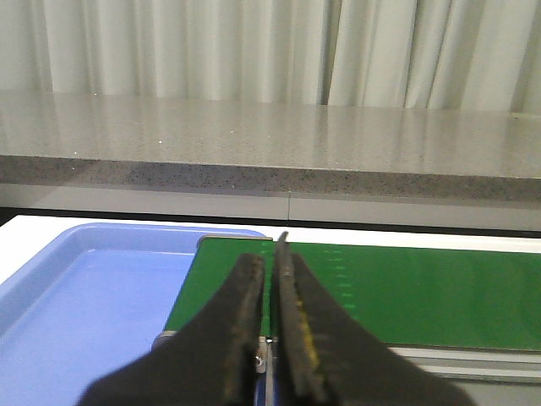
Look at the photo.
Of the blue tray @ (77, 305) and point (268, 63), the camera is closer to the blue tray @ (77, 305).
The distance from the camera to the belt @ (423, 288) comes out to 0.368 meters.
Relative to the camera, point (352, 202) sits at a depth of 0.617 meters.
